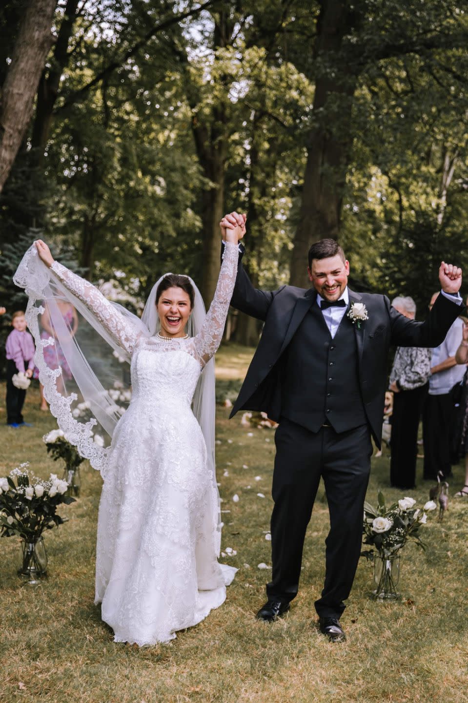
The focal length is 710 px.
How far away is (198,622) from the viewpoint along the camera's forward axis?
472 centimetres

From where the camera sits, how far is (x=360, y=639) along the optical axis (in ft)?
14.8

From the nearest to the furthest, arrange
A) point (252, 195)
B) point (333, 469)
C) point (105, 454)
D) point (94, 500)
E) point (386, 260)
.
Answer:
1. point (333, 469)
2. point (105, 454)
3. point (94, 500)
4. point (386, 260)
5. point (252, 195)

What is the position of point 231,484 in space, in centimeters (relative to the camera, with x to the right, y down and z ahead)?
(-3, 164, 883)

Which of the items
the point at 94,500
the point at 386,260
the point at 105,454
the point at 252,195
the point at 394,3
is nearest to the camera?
the point at 105,454

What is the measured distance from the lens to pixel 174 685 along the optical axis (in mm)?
3885

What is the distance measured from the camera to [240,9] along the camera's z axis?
18562mm

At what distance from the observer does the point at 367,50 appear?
498 inches

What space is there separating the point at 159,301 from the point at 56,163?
16.9m

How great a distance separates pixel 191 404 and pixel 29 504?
57.1 inches

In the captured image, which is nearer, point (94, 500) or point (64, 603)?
point (64, 603)

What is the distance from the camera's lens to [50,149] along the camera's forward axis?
778 inches

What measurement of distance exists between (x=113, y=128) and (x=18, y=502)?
1770 centimetres

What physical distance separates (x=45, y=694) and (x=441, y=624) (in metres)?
2.59

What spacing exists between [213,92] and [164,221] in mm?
4932

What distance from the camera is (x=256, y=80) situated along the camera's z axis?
1841cm

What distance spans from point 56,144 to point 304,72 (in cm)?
741

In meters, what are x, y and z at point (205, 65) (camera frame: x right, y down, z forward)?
(-0.74, -7.39, 18.44)

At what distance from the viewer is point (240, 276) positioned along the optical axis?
454cm

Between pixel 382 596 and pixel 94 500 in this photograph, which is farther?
pixel 94 500

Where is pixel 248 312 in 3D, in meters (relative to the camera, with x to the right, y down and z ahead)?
(0.10, -0.26, 4.70)

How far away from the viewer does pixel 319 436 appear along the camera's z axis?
4434 mm

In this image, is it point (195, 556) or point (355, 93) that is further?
point (355, 93)
